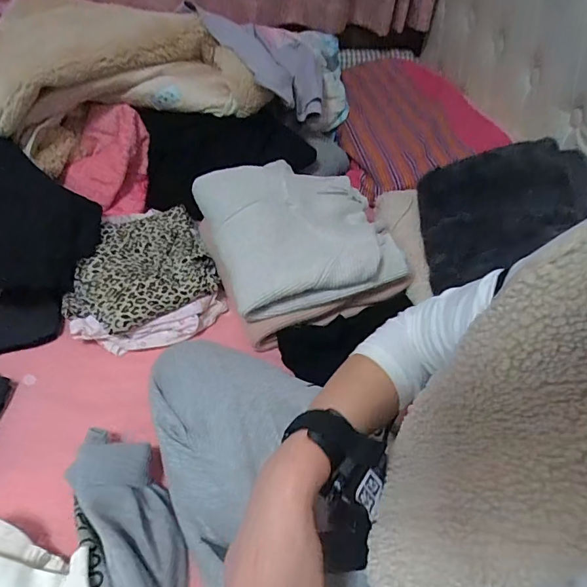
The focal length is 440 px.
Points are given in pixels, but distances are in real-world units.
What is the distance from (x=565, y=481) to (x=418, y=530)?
0.086 metres

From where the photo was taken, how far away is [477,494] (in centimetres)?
23.2

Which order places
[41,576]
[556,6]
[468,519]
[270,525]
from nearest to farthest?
[468,519] < [270,525] < [41,576] < [556,6]

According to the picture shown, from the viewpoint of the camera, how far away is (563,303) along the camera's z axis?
216 mm

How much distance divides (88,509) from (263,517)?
0.263 meters

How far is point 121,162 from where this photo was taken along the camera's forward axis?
84.7cm

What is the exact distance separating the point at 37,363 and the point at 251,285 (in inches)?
13.80

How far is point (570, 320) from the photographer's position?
0.215 m

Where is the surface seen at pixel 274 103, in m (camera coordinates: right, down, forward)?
(-0.036, -0.371, 0.861)

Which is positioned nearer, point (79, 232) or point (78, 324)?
point (78, 324)

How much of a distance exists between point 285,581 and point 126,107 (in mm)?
840

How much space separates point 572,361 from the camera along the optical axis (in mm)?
219

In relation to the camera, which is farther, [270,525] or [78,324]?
[78,324]

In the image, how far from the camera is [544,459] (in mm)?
212

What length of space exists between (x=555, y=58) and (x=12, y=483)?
1.273 m

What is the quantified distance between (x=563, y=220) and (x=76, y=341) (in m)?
0.814

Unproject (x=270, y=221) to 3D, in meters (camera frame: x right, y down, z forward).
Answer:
(-0.037, -0.115, 0.703)

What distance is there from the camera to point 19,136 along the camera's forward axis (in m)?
0.773

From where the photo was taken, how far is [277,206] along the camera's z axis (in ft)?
2.444

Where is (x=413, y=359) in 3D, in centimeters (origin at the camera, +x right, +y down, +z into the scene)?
(10.7, 5.9, 39.1)

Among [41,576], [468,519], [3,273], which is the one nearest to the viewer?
[468,519]

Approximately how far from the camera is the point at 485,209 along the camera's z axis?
2.403 ft

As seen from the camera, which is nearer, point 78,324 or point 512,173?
point 78,324
